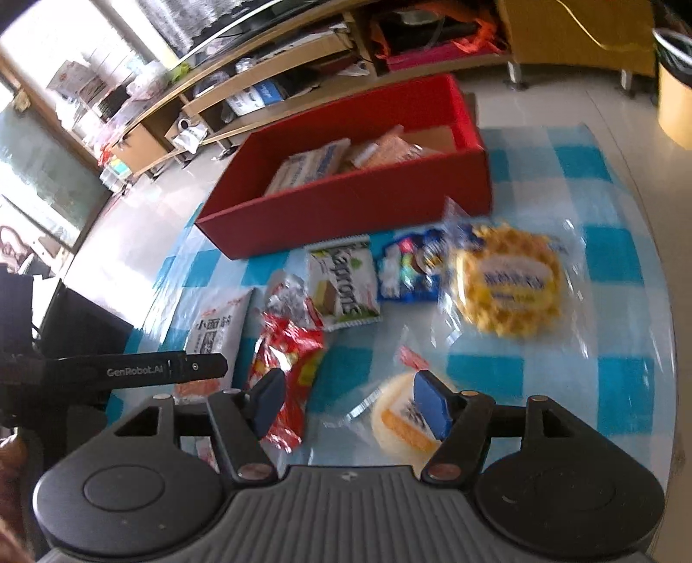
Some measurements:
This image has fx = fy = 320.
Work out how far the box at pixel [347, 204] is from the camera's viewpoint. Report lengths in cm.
26.6 centimetres
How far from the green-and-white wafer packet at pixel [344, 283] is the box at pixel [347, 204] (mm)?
69 millimetres
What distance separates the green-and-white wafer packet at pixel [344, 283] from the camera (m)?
0.256 metres
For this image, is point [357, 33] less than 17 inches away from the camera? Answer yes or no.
no
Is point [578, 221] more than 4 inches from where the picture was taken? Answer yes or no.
yes
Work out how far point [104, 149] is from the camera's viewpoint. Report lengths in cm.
135.0 centimetres
